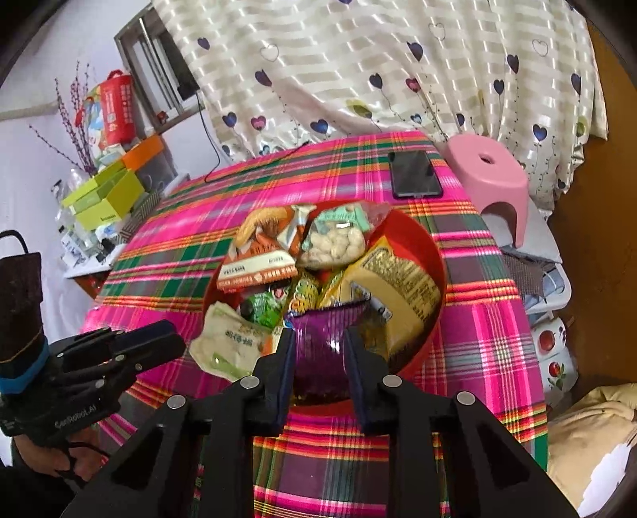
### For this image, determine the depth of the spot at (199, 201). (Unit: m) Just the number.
0.531

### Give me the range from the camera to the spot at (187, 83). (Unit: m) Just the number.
0.605

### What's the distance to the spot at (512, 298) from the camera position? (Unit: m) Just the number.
0.183

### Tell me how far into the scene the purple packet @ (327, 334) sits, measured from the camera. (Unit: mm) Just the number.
145

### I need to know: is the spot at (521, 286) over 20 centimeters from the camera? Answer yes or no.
yes

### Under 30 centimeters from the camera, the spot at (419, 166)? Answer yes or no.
no

